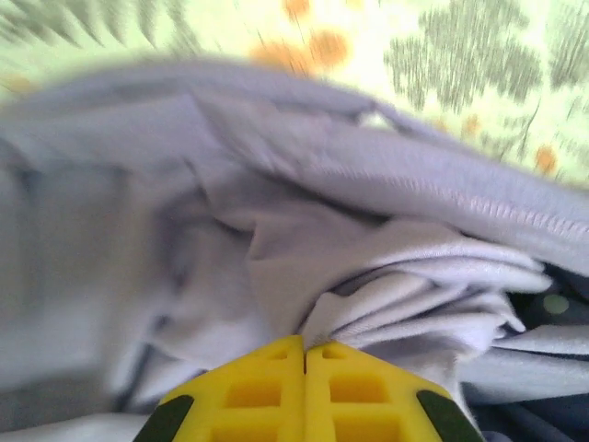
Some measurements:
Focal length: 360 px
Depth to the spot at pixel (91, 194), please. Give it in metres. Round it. 0.19 metres
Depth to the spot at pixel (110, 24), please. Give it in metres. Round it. 0.22 metres
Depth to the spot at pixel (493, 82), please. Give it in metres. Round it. 0.28 metres
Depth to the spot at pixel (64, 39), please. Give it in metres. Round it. 0.21 metres
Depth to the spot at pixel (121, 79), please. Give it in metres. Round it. 0.20 metres
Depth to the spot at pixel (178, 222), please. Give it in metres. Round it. 0.20 metres
